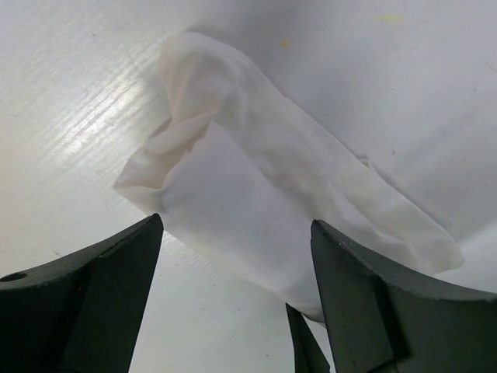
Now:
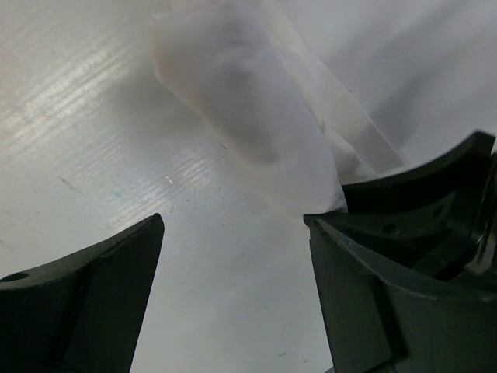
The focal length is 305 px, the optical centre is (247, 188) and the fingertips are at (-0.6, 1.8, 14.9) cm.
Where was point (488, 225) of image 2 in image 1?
out of view
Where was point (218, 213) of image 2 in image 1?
[208, 274]
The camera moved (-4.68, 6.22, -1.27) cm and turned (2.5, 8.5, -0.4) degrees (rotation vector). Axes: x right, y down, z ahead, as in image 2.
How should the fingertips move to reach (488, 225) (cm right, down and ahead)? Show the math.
Match in image 1: out of view, so can't triangulate
Estimated depth ≈ 14.1 cm
Right of the camera ≈ 11.3 cm
Down from the camera ≈ 1.7 cm
From the fingertips = (right, down, depth) − fingertips = (11.3, 1.7, 14.1) − (-0.6, 1.8, 14.9) = (11.9, -0.1, -0.8) cm
Between the fingers? no
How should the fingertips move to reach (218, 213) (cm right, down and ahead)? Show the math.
Match in image 1: (208, 274)
Lens distortion: small
Corrected for the turn = (208, 274) rotated by (-2.5, -8.5, 0.4) degrees = (159, 291)
Disparity in y = 291 − 213 = 78 px
Pixels from centre = 291 − 188 = 103 px
Depth = (focal length × move down − pixels from centre × move ahead) ÷ disparity = (305 × 6.22 − 103 × (-1.27)) ÷ 78 = (1897.1 − (-130.81)) ÷ 78 = 2027.91 ÷ 78 = 26.0 cm
Right of the camera = (x − centre x) × depth ÷ focal length = (218 − 247) × 26.0 ÷ 305 = -2.5 cm
Down from the camera = (y − centre y) × depth ÷ focal length = (213 − 188) × 26.0 ÷ 305 = 2.1 cm
From the fingertips = (right, down, depth) − fingertips = (-2.5, 2.1, 26.0) − (-0.6, 1.8, 14.9) = (-1.9, 0.3, 11.1) cm
Between the fingers? no
